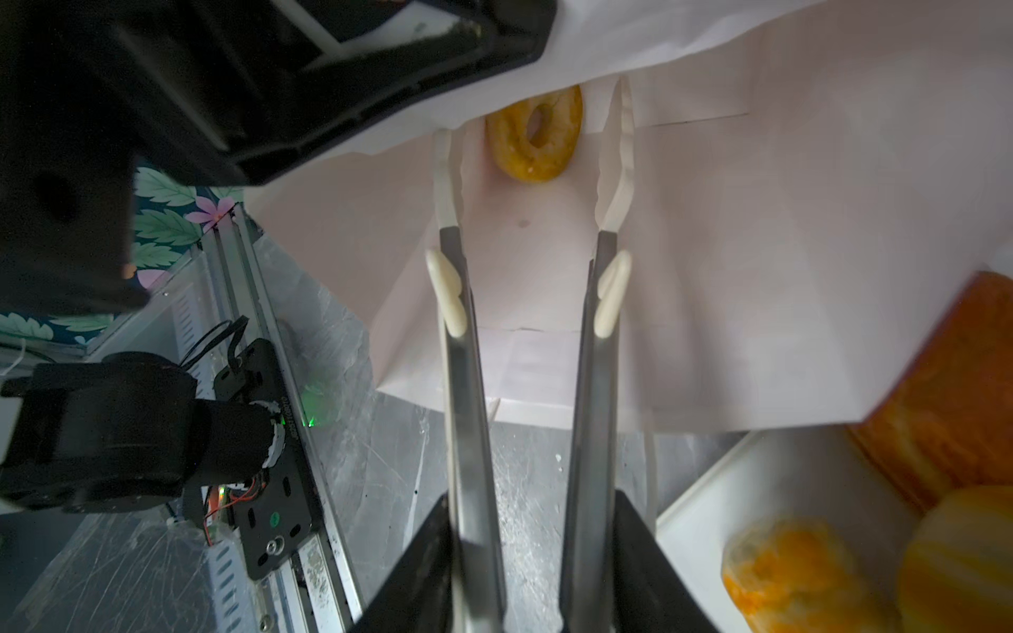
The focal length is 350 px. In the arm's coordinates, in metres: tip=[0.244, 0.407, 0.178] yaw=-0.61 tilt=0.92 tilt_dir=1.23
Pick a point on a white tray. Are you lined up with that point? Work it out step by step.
White tray: at (800, 471)
Going straight down, the gripper lands at: (525, 508)
Offset right in the picture ≈ 0.112 m
Offset up in the picture ≈ 0.006 m
Picture right, in the arm's axes = (cos(yaw), sin(yaw)) = (cos(-0.61), sin(-0.61)) = (0.820, -0.573)
Picture up, in the arm's axes = (-sin(yaw), cos(yaw)) = (0.573, 0.820)
Move = offset right × picture right + offset up × picture up = 0.112 × (0.820, -0.573) + 0.006 × (0.573, 0.820) = (0.095, -0.059) m
Goal = tip + move = (0.244, 0.407) + (0.095, -0.059) = (0.339, 0.348) m
Distance to move = √(0.095² + (-0.059)²) = 0.112 m
Lined up (within 0.02 m)? 0.112 ≥ 0.02, so no
